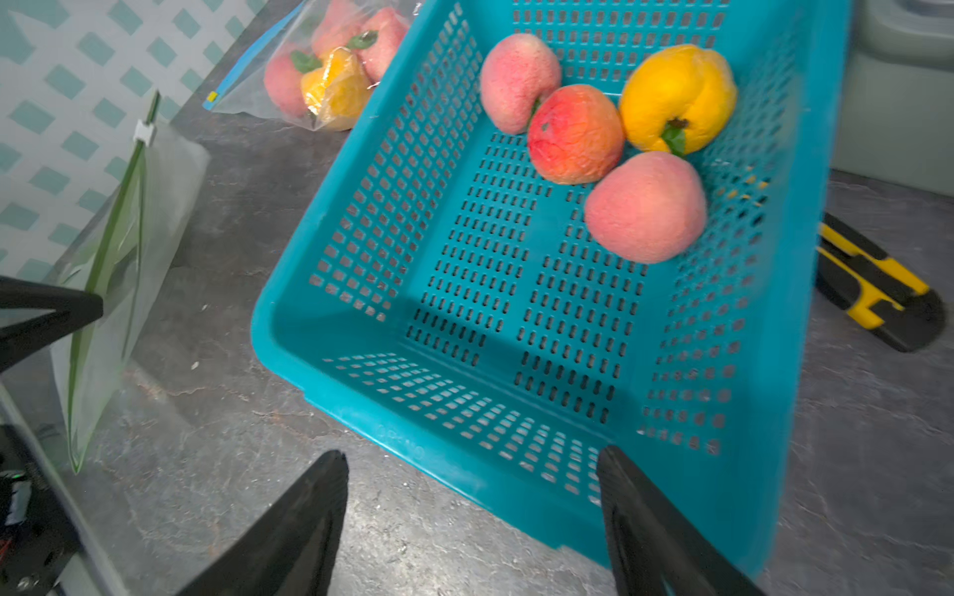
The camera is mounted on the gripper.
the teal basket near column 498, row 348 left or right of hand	right
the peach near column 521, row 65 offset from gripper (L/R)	right: 1.6 inches
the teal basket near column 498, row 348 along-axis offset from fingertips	6.1 inches
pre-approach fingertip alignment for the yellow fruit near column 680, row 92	right: 5.6 inches / up: 3.9 inches
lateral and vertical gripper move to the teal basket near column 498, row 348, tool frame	right: 0.8 inches / down: 2.7 inches
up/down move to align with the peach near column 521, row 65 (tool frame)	up: 4.7 inches
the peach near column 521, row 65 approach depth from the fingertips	10.2 inches
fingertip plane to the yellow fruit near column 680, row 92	7.9 inches
